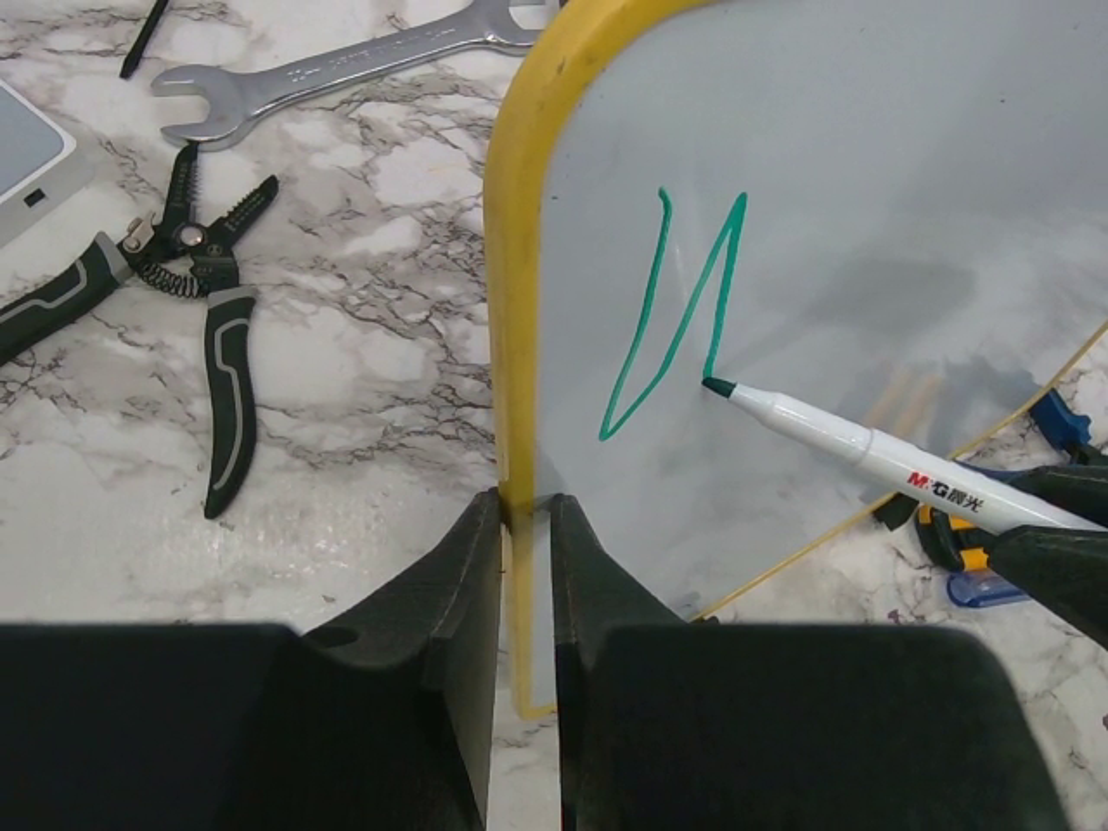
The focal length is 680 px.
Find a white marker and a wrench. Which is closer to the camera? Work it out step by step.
White marker: pixel (925, 476), depth ≈ 13.7 cm
Wrench: pixel (239, 96), depth ≈ 33.4 cm
Comparison: 13.7 < 33.4
Answer: white marker
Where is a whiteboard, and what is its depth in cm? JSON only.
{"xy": [913, 146], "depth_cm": 11.8}
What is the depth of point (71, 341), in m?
0.29
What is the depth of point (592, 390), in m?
0.12
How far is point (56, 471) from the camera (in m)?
0.28
